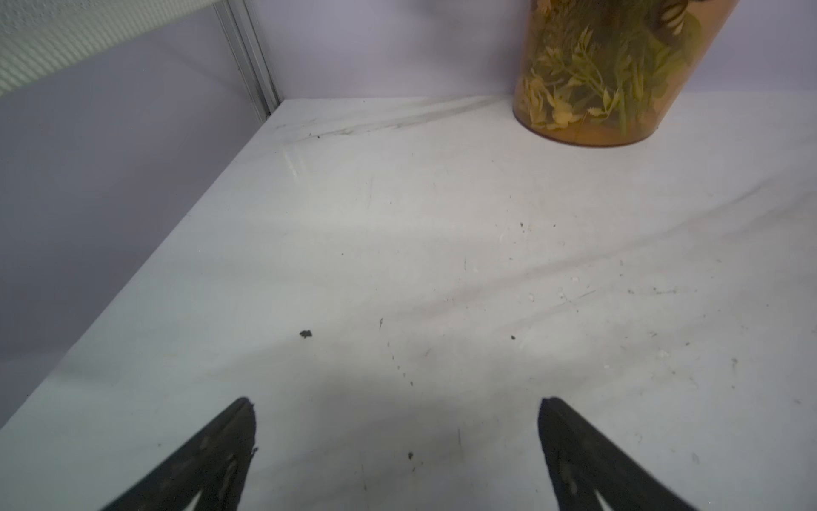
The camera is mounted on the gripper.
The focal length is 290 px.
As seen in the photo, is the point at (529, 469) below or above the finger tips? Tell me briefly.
In the photo, the point at (529, 469) is below the finger tips.
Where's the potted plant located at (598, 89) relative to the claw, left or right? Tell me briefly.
That's right.
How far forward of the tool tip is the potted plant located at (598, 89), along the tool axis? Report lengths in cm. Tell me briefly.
Still 21.7 centimeters.
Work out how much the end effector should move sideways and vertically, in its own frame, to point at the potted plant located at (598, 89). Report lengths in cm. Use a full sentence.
Move the gripper 16.9 centimeters to the right and 9.3 centimeters up.
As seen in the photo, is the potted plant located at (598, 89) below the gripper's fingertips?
No.
